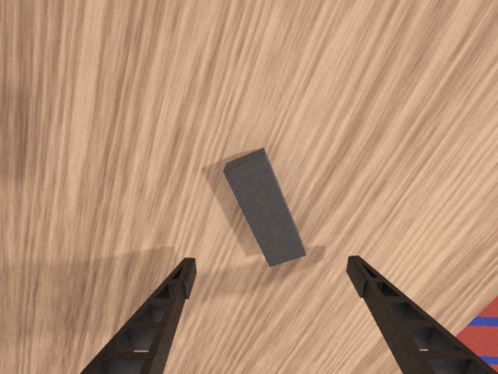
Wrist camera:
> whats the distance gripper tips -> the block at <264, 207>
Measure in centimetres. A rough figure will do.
That's about 4cm.
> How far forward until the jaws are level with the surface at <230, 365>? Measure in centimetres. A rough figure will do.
Approximately 2cm.
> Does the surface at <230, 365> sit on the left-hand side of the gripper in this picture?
Yes
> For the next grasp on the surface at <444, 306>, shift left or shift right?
Right for the surface at <444, 306>.
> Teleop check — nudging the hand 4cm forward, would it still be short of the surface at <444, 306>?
No
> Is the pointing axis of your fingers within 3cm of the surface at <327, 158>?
No
